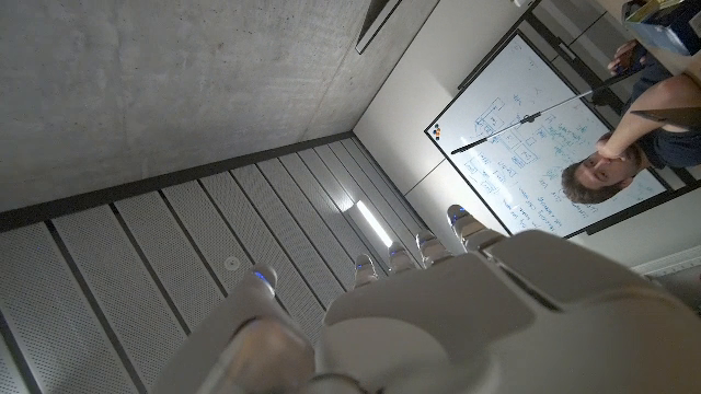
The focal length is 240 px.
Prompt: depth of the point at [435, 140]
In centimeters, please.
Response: 197 cm.

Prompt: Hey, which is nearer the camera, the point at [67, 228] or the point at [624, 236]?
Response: The point at [67, 228].

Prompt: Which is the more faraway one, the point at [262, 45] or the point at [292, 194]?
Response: The point at [292, 194].

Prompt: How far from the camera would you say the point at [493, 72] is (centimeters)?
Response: 161 cm.

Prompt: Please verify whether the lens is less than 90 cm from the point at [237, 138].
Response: No.

